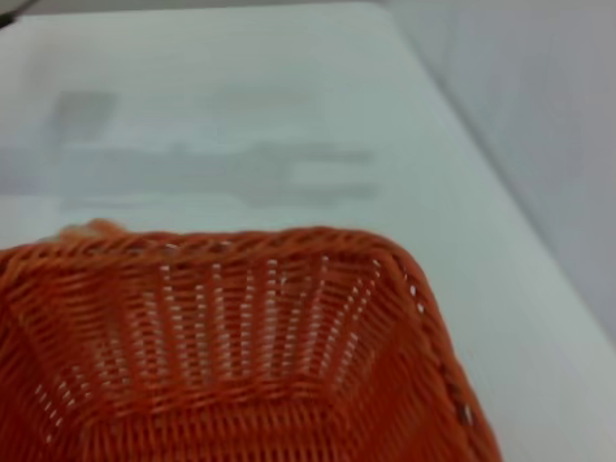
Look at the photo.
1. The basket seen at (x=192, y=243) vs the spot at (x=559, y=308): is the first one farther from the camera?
No
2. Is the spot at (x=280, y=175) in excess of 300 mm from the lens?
Yes
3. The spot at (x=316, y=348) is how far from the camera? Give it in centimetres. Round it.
45 cm
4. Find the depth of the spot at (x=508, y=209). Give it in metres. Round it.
0.60 m
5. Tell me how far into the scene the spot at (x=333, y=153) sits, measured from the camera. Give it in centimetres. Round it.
67 cm
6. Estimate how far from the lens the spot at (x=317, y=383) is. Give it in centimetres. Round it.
45 cm
